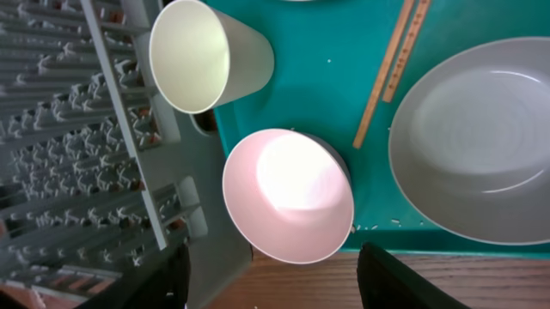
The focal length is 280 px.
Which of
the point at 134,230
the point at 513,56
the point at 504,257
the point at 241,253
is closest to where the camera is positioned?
the point at 513,56

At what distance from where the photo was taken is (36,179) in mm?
484

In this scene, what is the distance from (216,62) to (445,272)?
0.27m

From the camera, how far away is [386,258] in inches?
3.04

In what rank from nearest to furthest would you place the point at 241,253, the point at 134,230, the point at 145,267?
the point at 145,267
the point at 241,253
the point at 134,230

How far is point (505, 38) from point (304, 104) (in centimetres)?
14.7

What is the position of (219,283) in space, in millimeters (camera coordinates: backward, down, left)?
(-287, 135, 55)

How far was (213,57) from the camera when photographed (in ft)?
0.78

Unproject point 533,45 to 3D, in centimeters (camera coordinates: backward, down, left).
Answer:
(-14.9, -5.8, -14.1)

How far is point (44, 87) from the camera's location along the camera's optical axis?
0.40m

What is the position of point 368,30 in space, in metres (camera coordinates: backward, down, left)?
(-0.216, -0.096, -0.075)

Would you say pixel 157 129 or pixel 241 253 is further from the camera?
pixel 241 253

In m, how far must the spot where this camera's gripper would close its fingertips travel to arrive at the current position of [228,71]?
0.13

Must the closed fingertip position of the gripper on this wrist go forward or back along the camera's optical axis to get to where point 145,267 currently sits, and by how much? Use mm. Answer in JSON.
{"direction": "back", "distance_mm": 23}

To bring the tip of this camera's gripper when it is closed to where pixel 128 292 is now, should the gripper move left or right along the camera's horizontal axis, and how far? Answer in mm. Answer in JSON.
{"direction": "left", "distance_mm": 31}

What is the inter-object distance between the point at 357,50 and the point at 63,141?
441 millimetres

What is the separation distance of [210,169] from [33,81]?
32.8 centimetres

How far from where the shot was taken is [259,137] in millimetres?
237

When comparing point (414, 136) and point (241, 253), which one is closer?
point (414, 136)

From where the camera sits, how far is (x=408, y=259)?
248mm

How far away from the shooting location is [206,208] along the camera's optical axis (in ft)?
0.92

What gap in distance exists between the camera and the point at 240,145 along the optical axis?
0.786 ft

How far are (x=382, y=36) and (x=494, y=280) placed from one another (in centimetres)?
21.3

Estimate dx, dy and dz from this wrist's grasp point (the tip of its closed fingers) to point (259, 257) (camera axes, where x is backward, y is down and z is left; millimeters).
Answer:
(-233, 88, 16)

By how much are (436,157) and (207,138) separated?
209 mm

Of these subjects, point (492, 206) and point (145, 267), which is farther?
point (492, 206)

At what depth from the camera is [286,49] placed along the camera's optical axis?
24.9cm
